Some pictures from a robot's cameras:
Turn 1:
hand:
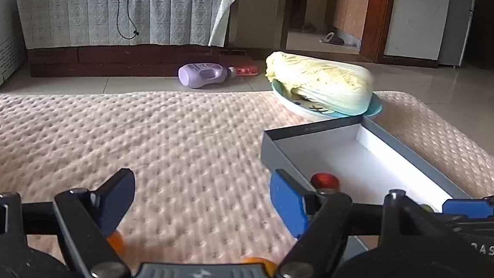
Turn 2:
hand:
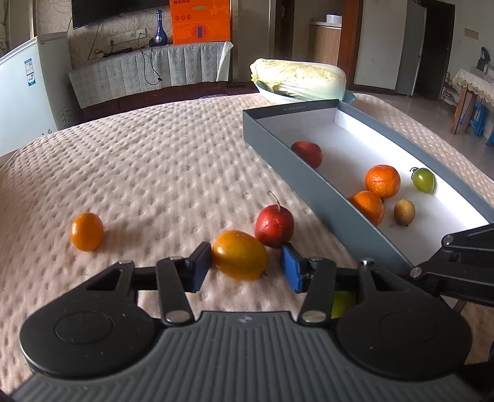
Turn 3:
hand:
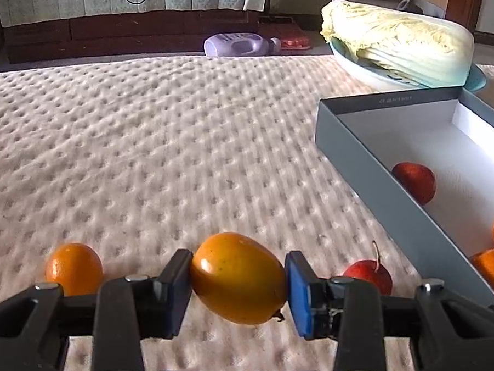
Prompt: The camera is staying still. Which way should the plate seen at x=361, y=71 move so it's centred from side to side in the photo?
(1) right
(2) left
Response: 2

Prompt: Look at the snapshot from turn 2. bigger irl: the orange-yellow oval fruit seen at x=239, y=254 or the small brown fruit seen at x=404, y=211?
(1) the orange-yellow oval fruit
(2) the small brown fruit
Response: 1

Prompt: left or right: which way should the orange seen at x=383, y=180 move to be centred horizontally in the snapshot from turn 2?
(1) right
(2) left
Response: 2

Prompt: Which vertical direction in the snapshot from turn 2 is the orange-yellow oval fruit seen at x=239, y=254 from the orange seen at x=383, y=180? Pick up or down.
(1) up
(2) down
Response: 2

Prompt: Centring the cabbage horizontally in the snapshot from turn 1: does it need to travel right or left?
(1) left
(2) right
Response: 1

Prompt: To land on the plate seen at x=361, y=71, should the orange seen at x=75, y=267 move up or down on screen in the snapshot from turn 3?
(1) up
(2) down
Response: 1

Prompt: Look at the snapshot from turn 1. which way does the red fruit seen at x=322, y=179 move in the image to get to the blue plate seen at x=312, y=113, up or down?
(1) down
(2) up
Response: 2

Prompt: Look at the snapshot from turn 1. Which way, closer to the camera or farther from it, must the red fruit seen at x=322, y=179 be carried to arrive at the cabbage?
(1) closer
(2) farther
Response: 2

